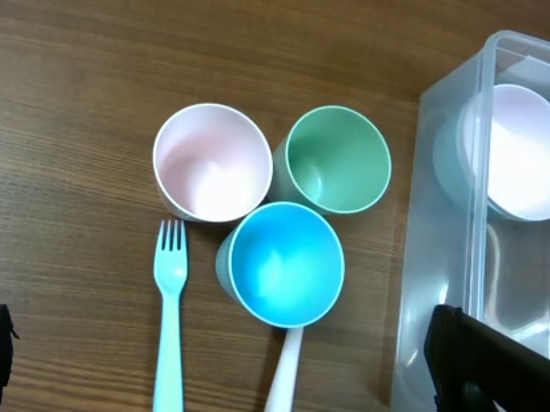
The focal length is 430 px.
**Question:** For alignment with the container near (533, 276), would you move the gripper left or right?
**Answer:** right

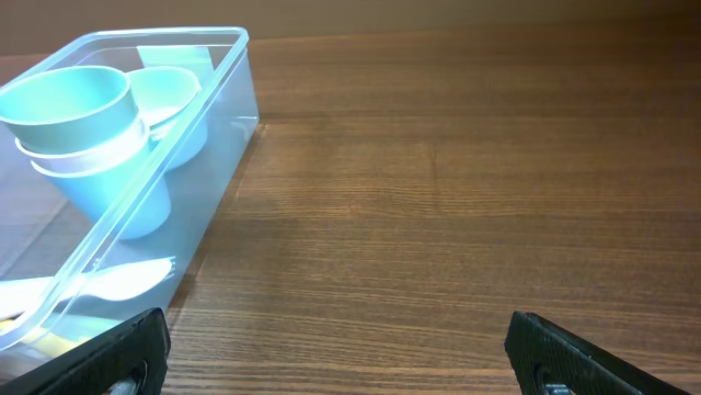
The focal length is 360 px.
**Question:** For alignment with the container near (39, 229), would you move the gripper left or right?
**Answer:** left

